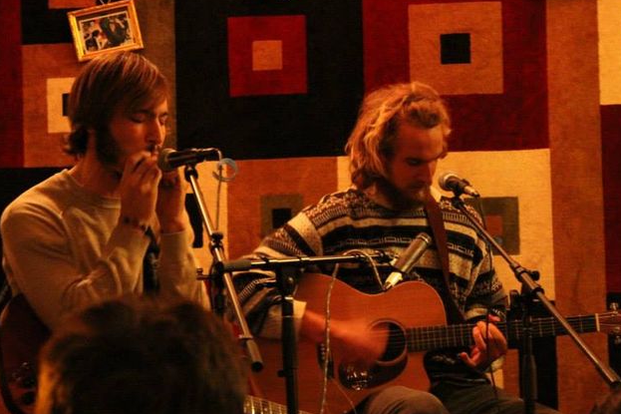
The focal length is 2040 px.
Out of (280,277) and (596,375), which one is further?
(596,375)

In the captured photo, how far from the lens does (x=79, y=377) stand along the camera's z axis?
2006 millimetres

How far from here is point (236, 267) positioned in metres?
4.62

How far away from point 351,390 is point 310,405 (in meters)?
0.14

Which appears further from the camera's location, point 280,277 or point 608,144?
point 608,144

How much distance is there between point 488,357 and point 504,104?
140cm

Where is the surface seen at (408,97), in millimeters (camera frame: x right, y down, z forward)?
(333, -373, 6961)

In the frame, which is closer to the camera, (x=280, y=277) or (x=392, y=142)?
(x=280, y=277)

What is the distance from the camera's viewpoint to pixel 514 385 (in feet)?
24.5

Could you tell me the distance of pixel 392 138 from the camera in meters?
6.92

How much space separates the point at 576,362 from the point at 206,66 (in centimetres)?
175

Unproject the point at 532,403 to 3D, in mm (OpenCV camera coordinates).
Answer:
(561, 496, 5157)

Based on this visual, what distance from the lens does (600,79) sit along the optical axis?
24.6 ft

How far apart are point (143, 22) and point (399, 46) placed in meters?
0.96

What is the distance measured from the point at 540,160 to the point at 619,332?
43.9 inches

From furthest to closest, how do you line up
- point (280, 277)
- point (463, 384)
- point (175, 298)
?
point (463, 384) > point (280, 277) > point (175, 298)

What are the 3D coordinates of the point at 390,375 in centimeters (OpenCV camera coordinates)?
(25, 54, 649)

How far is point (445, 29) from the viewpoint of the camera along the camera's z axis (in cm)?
757

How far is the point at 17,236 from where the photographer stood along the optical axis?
202 inches

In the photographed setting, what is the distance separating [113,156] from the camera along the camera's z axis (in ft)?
17.8

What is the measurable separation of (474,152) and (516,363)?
0.79 meters

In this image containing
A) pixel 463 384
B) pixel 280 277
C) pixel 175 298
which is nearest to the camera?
pixel 175 298

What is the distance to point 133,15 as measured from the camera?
24.6 ft
